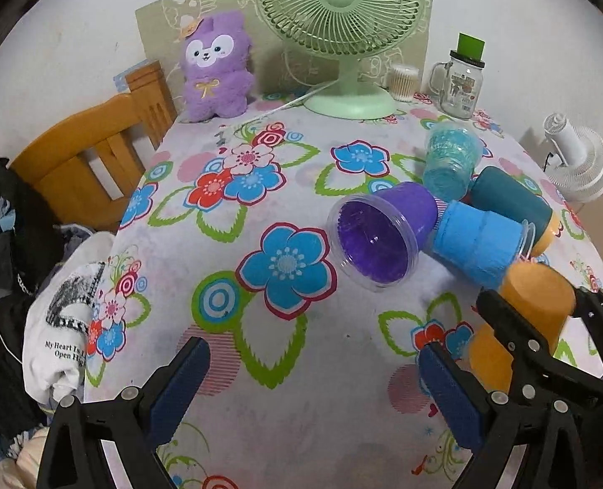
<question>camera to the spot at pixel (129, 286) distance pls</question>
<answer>21.9 cm or so.</answer>
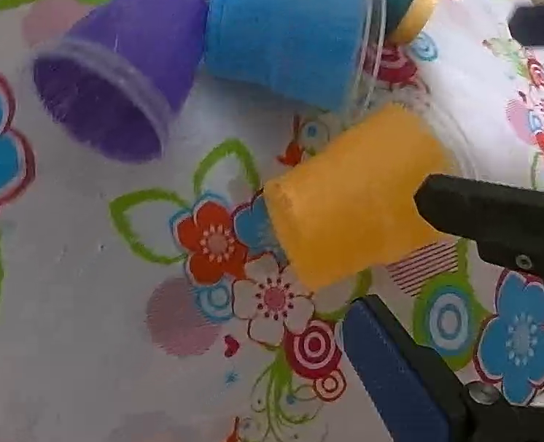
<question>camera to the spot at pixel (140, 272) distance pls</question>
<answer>19.9 cm or so.</answer>
